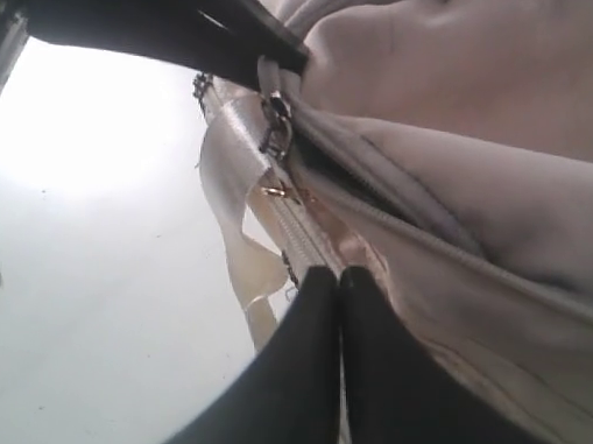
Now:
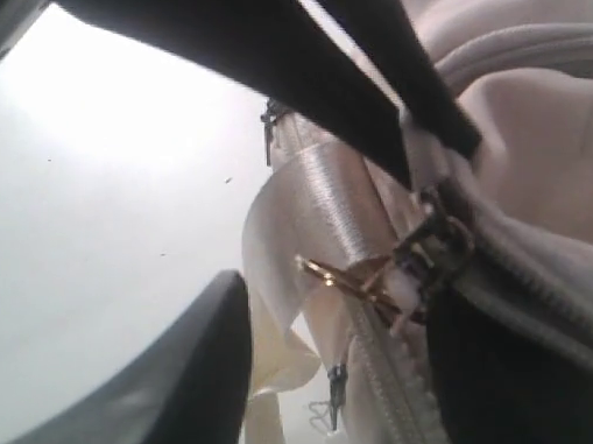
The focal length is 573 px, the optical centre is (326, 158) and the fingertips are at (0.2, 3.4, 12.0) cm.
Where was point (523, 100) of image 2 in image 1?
[347, 29]
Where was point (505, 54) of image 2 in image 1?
[331, 2]
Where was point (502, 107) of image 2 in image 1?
[333, 37]
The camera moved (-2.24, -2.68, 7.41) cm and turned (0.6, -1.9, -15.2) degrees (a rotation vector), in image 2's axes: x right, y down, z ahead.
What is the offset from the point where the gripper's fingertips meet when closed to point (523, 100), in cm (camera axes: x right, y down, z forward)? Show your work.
In image 1: (347, 29)
Lens distortion: small
Corrected for the turn = (347, 29) rotated by (-0.6, 1.9, 15.2) degrees = (398, 47)
Shift in x = 398 − 523 = -125 px
Pixels from centre = 398 − 326 = 72 px
Depth = (focal length × move right − pixels from centre × move ahead) ÷ shift = (573 × (-2.24) − 72 × 7.41) ÷ (-125) = (-1283.52 − 533.52) ÷ (-125) = -1817.04 ÷ (-125) = 14.5 cm
Right of the camera = (x − centre x) × depth ÷ focal length = (523 − 326) × 14.5 ÷ 573 = 5.0 cm
Down from the camera = (y − centre y) × depth ÷ focal length = (100 − 158) × 14.5 ÷ 573 = -1.5 cm
From the fingertips = (right, down, depth) − fingertips = (5.0, -1.5, 14.5) − (0.2, 3.4, 12.0) = (4.8, -4.9, 2.5) cm
Would closing now pinch that exact spot? no
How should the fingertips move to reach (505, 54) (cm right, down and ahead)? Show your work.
In image 1: (331, 2)
Lens distortion: small
Corrected for the turn = (331, 2) rotated by (-0.6, 1.9, 15.2) degrees = (390, 17)
Shift in x = 390 − 505 = -115 px
Pixels from centre = 390 − 326 = 64 px
Depth = (focal length × move right − pixels from centre × move ahead) ÷ shift = (573 × (-2.24) − 64 × 7.41) ÷ (-115) = (-1283.52 − 474.24) ÷ (-115) = -1757.76 ÷ (-115) = 15.3 cm
Right of the camera = (x − centre x) × depth ÷ focal length = (505 − 326) × 15.3 ÷ 573 = 4.8 cm
Down from the camera = (y − centre y) × depth ÷ focal length = (54 − 158) × 15.3 ÷ 573 = -2.8 cm
From the fingertips = (right, down, depth) − fingertips = (4.8, -2.8, 15.3) − (0.2, 3.4, 12.0) = (4.6, -6.2, 3.3) cm
Would closing now pinch that exact spot? no
